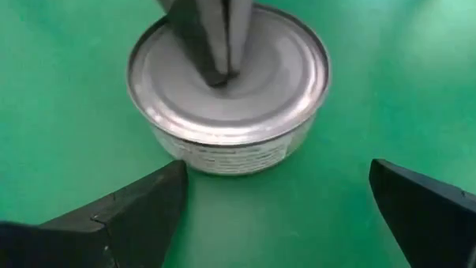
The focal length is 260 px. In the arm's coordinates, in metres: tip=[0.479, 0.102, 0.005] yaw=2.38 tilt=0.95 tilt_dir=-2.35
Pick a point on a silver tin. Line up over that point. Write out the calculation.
Silver tin: pixel (232, 128)
Where the gripper would land: (278, 170)
Error right in the image: about -0.018 m
Error up in the image: about 0.006 m
Image right, in the arm's axes = (cos(yaw), sin(yaw)) = (cos(2.38), sin(2.38)) = (-0.724, 0.690)
Image up, in the arm's axes = (-sin(yaw), cos(yaw)) = (-0.690, -0.724)
Move = error right * image right + error up * image up = -0.018 * (-0.724, 0.690) + 0.006 * (-0.690, -0.724) = (0.009, -0.017) m
Target = tip + move = (0.479, 0.102) + (0.009, -0.017) = (0.488, 0.085) m
Length of the move = sqrt(0.009^2 + (-0.017)^2) = 0.019 m
Lined up before the move (within 0.02 m)? 0.019 < 0.02, so yes
